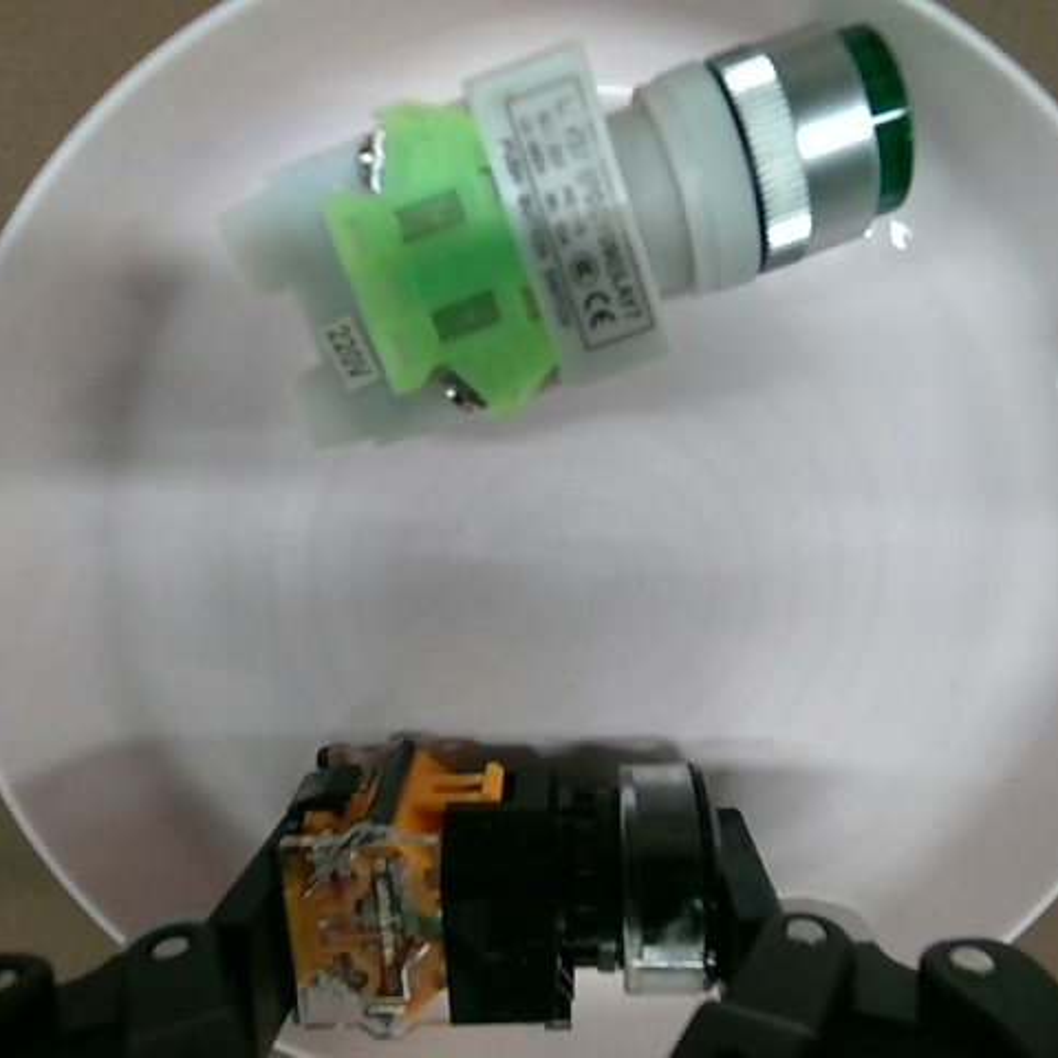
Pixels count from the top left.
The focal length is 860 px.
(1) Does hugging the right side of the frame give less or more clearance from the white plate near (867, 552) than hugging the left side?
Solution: Less
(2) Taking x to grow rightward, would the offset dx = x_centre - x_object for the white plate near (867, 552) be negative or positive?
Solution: Negative
